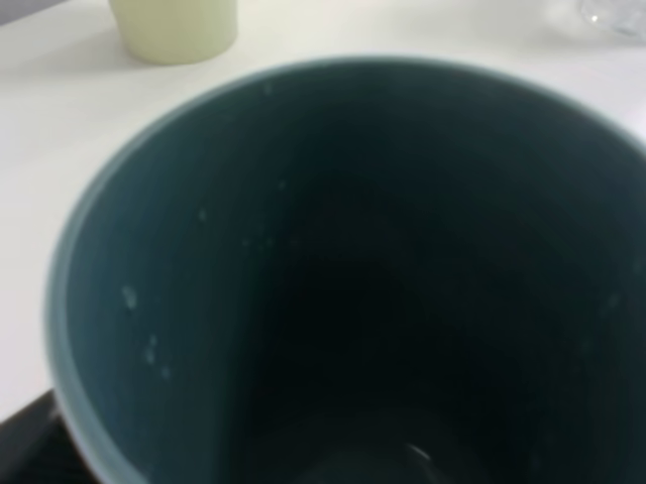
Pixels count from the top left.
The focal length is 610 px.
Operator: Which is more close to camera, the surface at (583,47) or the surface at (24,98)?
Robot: Closer: the surface at (24,98)
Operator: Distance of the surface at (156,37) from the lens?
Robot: That's 326 mm.
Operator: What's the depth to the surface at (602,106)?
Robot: Depth: 311 mm.
